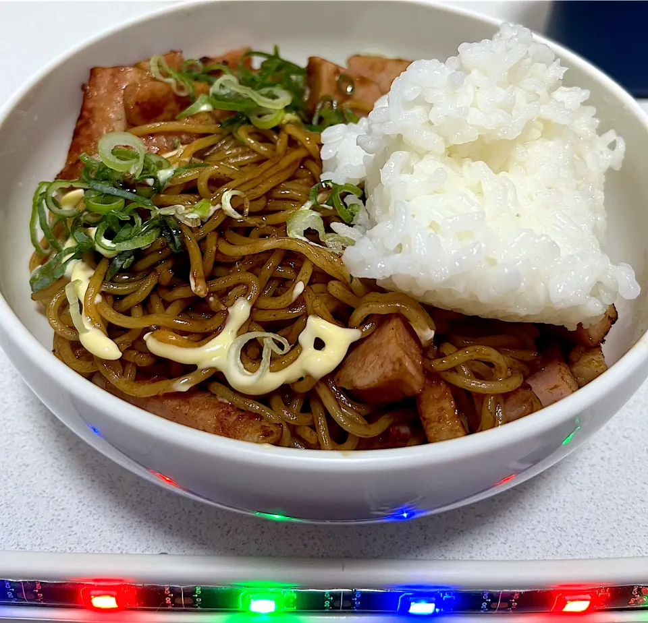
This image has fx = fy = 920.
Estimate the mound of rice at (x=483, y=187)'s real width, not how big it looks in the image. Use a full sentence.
The span of the mound of rice at (x=483, y=187) from edge to edge is 7.3 cm.

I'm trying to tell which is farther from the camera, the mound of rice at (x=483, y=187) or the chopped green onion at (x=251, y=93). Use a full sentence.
From the camera's viewpoint, the farther of the mound of rice at (x=483, y=187) and the chopped green onion at (x=251, y=93) is the chopped green onion.

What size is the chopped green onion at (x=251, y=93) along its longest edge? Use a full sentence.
Based on the photo, the length of the chopped green onion at (x=251, y=93) is estimated at 2.3 cm.

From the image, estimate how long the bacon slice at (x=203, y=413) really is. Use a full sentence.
Physically, the bacon slice at (x=203, y=413) is about 4.6 cm in length.

